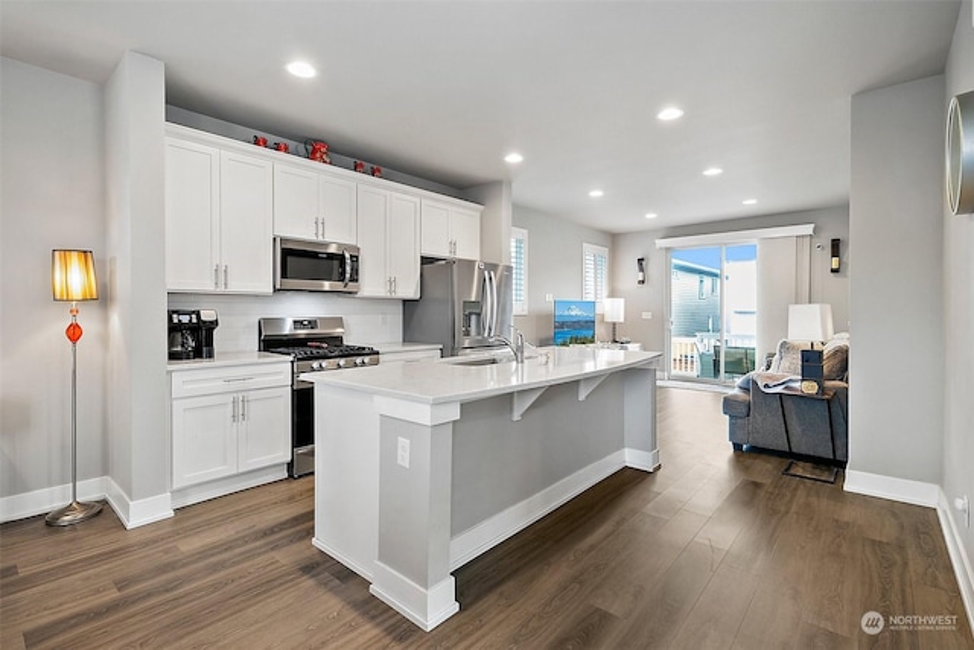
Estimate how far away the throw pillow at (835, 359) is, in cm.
416.4
